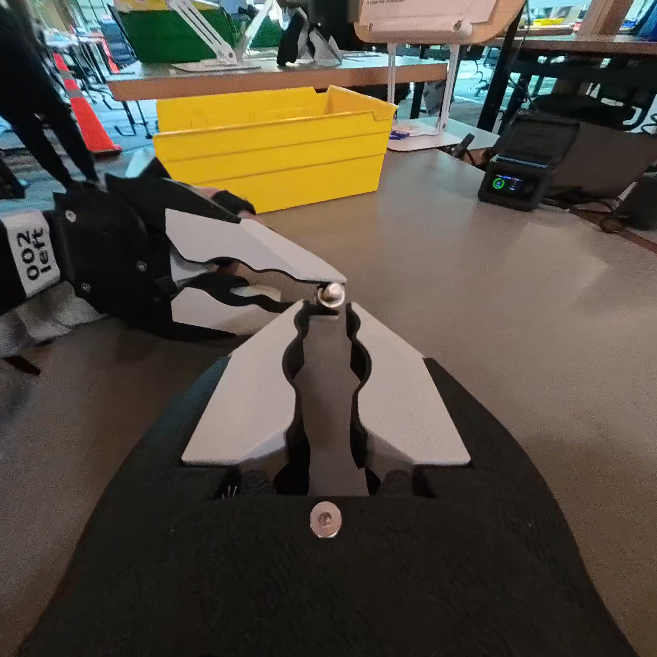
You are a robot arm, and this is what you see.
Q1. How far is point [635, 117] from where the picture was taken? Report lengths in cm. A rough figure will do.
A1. It's roughly 167 centimeters from the lens.

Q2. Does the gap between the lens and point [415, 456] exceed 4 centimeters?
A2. Yes.

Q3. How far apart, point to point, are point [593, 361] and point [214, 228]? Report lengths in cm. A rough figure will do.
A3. Close to 27 centimeters.

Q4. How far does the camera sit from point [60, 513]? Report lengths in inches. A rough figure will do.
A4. Close to 6 inches.

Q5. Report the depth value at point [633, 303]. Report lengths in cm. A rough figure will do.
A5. 25 centimeters.

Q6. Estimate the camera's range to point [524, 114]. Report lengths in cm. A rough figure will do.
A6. It's about 35 centimeters away.

